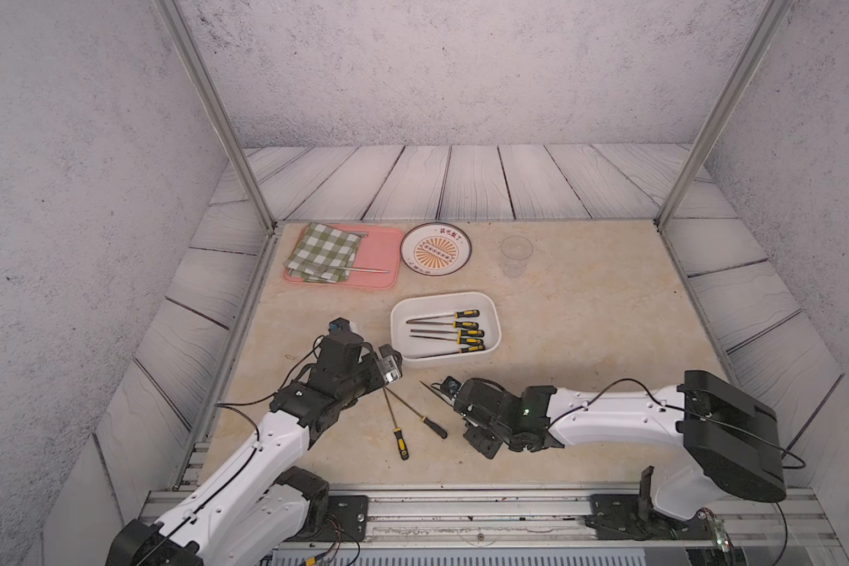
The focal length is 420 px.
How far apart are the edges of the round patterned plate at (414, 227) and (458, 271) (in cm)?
19.0
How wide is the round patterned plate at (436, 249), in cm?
18.7
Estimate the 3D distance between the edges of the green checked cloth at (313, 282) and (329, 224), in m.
0.185
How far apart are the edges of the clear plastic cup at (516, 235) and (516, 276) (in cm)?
11.0
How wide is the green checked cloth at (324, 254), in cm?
17.5
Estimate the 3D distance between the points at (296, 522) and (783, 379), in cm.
94.6
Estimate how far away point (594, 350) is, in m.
0.968
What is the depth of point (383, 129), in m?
1.043
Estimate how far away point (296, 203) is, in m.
1.226
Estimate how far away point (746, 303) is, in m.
0.933
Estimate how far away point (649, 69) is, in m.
0.935
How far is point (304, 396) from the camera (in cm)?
59.7
